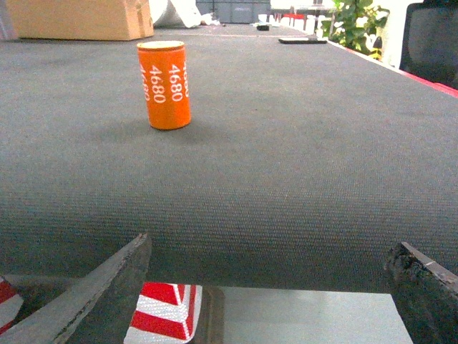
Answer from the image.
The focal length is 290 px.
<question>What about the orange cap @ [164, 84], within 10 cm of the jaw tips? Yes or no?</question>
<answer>No.</answer>
